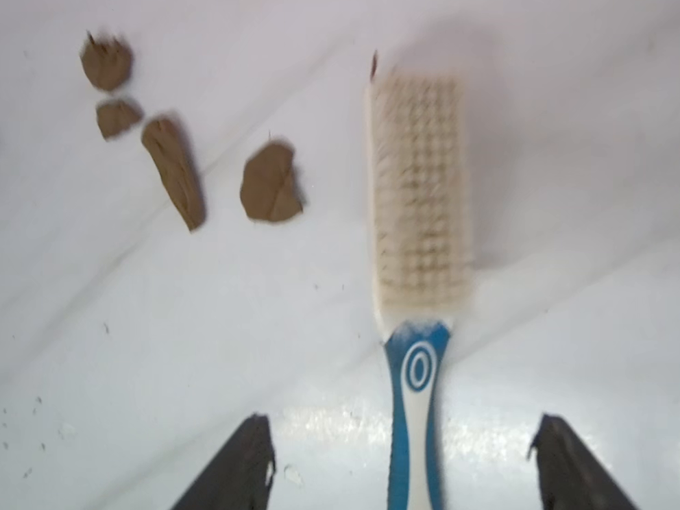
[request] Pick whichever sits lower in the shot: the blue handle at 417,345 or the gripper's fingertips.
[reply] the gripper's fingertips
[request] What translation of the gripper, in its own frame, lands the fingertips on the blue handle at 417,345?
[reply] right 0.6cm, down 4.4cm, forward 7.2cm
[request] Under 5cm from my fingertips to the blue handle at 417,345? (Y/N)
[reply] N
